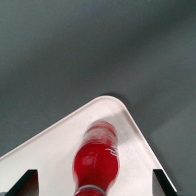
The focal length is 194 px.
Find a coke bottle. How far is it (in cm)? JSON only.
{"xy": [95, 170], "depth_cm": 17.7}
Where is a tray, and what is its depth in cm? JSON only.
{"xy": [54, 177], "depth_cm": 32.5}
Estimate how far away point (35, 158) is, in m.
0.320
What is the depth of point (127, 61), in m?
0.295
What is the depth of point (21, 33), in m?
0.290
